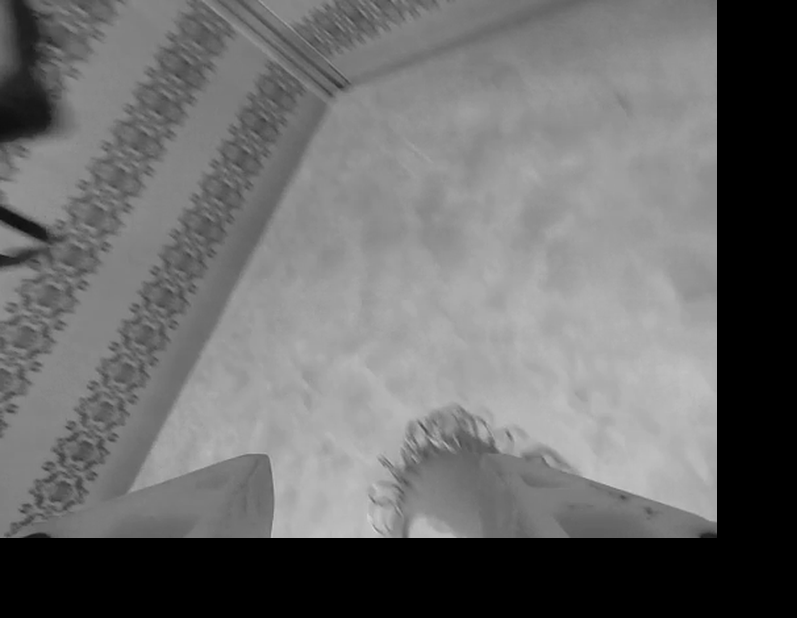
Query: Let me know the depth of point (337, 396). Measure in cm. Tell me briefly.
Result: Along the camera's viewing axis, point (337, 396) is 45.9cm out.
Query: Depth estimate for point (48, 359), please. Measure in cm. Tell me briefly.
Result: The distance from the camera to point (48, 359) is 68.5cm.
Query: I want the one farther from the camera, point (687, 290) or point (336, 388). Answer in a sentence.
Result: Of point (687, 290) and point (336, 388), the camera is farther from point (336, 388).
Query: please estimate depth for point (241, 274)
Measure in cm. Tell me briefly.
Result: Point (241, 274) has a depth from the camera of 81.1cm.
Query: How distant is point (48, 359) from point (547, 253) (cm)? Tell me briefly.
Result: Measured in 3D, the distance from point (547, 253) to point (48, 359) is 64.7cm.
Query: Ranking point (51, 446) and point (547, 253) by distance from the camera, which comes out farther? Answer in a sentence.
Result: In terms of distance to the camera, between point (51, 446) and point (547, 253) the larger belongs to point (51, 446).
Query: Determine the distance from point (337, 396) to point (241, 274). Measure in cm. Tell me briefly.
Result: The real-world distance between point (337, 396) and point (241, 274) is approximately 40.2cm.
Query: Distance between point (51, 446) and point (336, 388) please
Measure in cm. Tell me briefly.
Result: The straight-line distance between point (51, 446) and point (336, 388) is 47.3cm.
